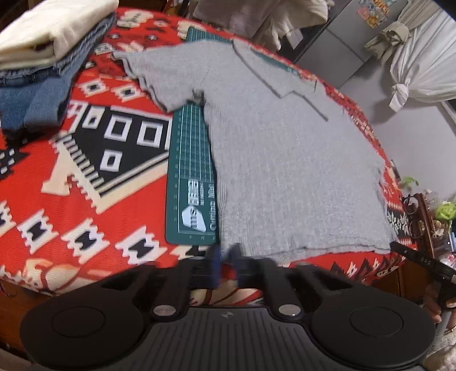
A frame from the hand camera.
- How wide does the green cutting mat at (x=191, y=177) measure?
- Roughly 4.5 cm.
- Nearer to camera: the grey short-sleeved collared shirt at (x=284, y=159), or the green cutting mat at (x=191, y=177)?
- The green cutting mat.
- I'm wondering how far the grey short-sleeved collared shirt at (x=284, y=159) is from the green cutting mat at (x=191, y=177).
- Roughly 12.8 cm.
